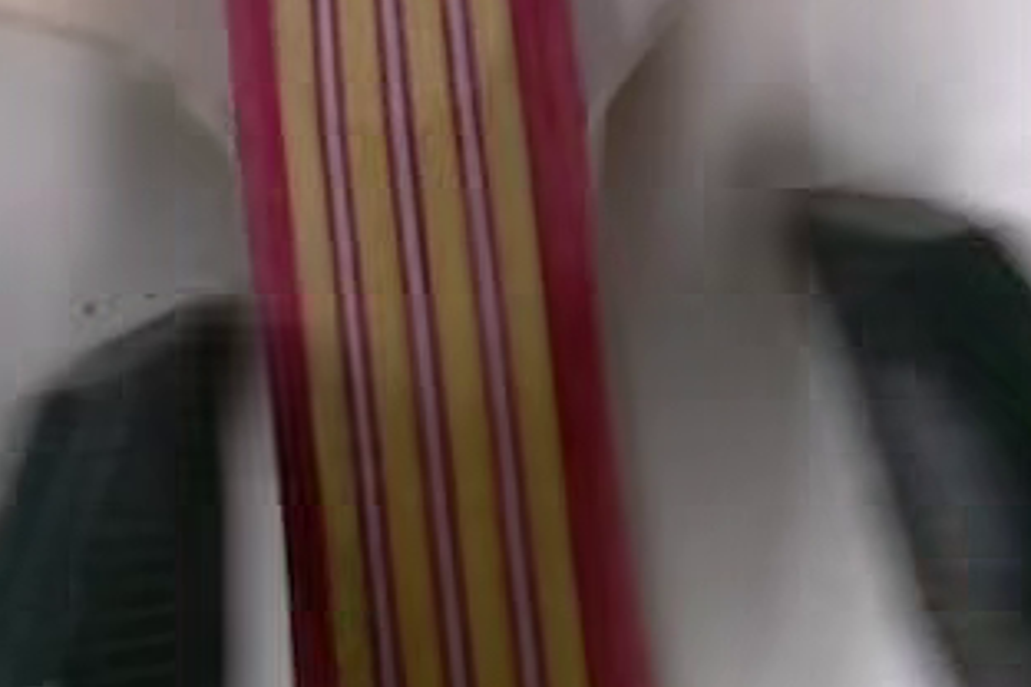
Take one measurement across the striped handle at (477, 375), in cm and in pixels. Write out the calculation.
Real size: about 2.3 cm
Opposite edges: (272, 392), (601, 365)
Size in pixels = sqrt((601 - 272)^2 + (392 - 365)^2) = 330 px
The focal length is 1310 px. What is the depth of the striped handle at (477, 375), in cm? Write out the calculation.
Depth = focal length * real size / size in pixels = 1310 * 2.3 / 330 = 9.1 cm
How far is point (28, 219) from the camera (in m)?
0.116
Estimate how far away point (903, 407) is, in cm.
8.2
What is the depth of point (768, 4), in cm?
11.2
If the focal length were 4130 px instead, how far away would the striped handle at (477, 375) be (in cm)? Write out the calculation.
Depth = focal length * real size / size in pixels = 4130 * 2.3 / 330 = 28.8 cm
